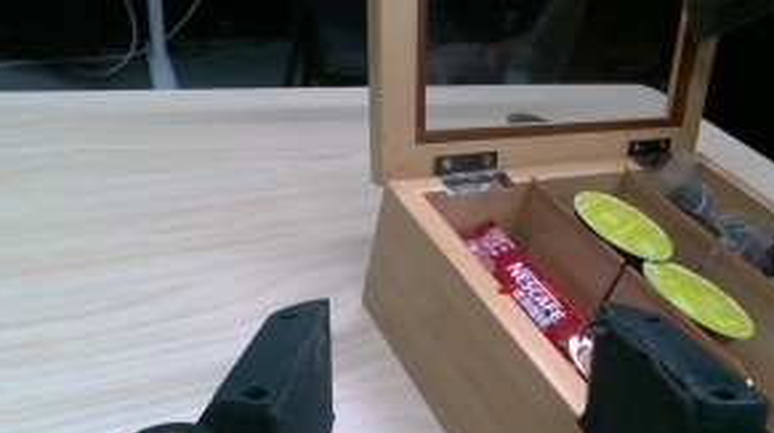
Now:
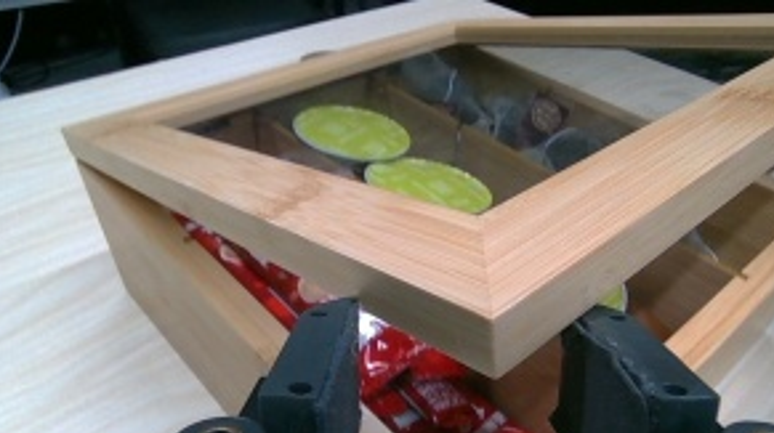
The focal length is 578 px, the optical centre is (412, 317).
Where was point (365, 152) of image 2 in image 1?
[640, 249]
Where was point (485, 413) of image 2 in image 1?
out of view
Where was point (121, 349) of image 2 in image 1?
[358, 358]
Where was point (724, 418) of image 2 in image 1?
out of view
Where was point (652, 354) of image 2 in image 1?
on the gripper
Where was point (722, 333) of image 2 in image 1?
out of view
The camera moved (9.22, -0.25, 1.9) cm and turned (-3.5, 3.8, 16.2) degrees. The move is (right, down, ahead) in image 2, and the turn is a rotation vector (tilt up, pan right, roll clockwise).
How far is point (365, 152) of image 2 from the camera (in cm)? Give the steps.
Match in image 1: (640, 249)
Lens distortion: small
With the camera's turn undone = (640, 249) rotated by (3.5, -3.8, -16.2) degrees = (567, 160)
Shift in x = 567 − 365 = 202 px
Pixels from centre = 567 − 412 = 155 px
Depth = (focal length × move right − pixels from centre × move ahead) / shift = (578 × 9.22 − 155 × 1.9) / 202 = (5329.16 − 294.5) / 202 = 5034.66 / 202 = 24.9 cm
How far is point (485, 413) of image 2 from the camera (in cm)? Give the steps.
Match in image 1: out of view, so can't triangulate
Depth ≈ 21.6 cm
